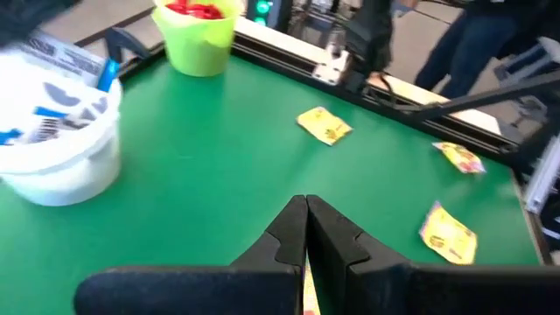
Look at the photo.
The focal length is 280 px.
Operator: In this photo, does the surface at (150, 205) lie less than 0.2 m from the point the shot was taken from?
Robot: No
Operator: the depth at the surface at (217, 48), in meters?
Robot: Somewhere near 0.494 m.
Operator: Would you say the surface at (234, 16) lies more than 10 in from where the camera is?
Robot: Yes
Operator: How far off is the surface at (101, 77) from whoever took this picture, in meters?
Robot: I'd say 0.273 m.
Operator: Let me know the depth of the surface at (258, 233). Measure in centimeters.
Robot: 35.1 cm from the camera.
